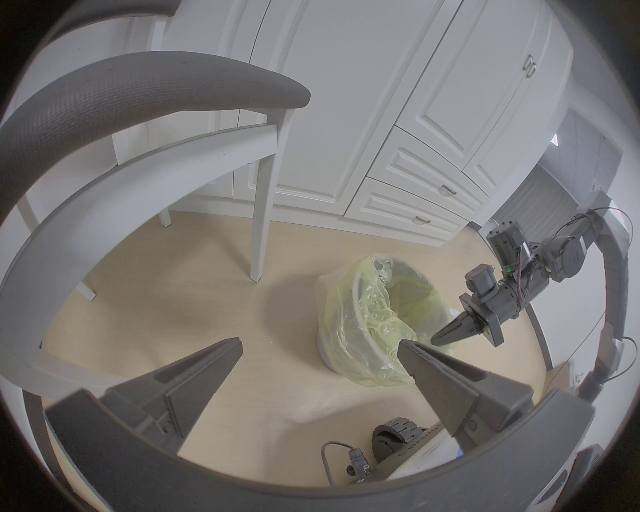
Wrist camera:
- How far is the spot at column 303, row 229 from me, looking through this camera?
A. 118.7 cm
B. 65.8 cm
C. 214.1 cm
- B. 65.8 cm
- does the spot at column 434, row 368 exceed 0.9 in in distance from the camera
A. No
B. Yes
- B. Yes
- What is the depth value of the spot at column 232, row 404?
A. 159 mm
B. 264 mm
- B. 264 mm
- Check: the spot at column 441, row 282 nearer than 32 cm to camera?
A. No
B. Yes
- A. No
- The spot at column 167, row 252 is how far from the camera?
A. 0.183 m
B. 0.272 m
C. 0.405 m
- C. 0.405 m
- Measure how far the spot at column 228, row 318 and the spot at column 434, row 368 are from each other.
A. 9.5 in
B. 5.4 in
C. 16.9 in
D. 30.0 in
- C. 16.9 in
